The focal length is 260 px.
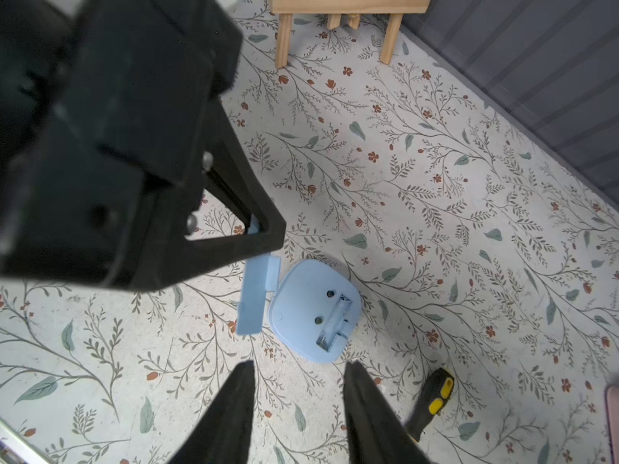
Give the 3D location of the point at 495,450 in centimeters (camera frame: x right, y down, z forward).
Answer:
(23.3, 25.6, 33.9)

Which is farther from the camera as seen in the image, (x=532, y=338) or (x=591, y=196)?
(x=591, y=196)

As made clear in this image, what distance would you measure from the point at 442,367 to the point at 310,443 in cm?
18.8

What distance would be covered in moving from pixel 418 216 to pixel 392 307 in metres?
0.134

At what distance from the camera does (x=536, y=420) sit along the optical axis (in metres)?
0.362

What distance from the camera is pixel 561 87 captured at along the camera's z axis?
424 millimetres

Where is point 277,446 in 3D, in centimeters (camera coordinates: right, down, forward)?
(-3.4, 21.4, 28.2)

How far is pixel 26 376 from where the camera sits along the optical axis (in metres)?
0.243

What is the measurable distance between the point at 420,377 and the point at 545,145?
0.460m

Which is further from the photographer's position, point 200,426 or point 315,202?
point 315,202

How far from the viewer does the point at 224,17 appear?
7.3cm

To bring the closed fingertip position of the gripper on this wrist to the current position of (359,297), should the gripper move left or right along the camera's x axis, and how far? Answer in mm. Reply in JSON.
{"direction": "right", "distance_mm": 58}

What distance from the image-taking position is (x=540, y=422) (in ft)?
1.189

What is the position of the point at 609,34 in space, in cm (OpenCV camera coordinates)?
(40.6, -24.9, 35.9)

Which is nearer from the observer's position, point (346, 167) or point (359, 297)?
point (359, 297)

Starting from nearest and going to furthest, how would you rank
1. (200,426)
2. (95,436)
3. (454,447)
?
(200,426) → (95,436) → (454,447)

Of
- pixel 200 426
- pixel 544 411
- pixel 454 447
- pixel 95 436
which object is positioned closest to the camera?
pixel 200 426

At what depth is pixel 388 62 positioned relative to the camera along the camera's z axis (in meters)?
0.442

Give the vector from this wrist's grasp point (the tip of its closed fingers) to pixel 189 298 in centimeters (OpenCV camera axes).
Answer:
(-13.4, 2.1, 19.6)

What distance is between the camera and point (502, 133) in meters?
0.478

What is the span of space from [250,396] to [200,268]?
4.5 cm

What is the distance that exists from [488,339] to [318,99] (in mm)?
407

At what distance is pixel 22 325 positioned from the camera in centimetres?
25.1

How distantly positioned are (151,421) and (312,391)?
16.7cm

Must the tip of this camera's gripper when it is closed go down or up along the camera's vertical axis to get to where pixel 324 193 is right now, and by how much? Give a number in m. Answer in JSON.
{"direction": "up", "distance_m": 0.099}

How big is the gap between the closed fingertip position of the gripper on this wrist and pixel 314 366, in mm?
234

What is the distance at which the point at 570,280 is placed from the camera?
43.3 cm
